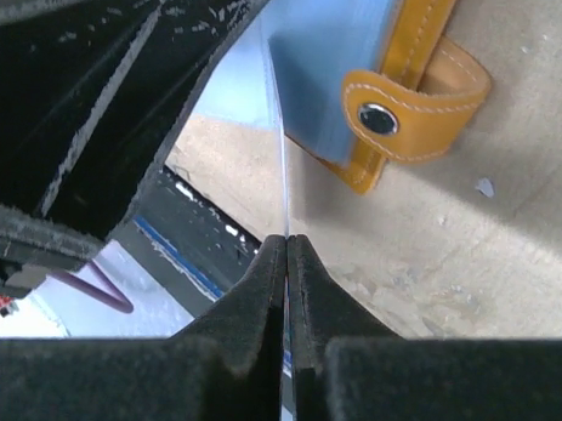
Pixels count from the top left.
> Depth check: is the spot at (66,341) in front of the spot at (520,100) from the camera's point of view? Return JSON.
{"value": true}
> Let me check the distance from the spot at (106,102) to the spot at (466,419). Use m. Return JSON.
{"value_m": 0.094}
> Find the depth of the spot at (106,102). Use m. Return JSON.
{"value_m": 0.106}
> Work out which of the spot at (390,285) and the spot at (481,135) is closer to the camera. Return JSON.
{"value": "spot at (481,135)"}
> How far from the camera would you say the spot at (68,220) is? Use m. Return JSON.
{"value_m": 0.112}
> For this image, determine the depth of the spot at (466,419). Use m. Return JSON.
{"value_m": 0.031}
> Using depth, how far is the spot at (66,341) from the spot at (520,100)? Use m. Return JSON.
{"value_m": 0.117}
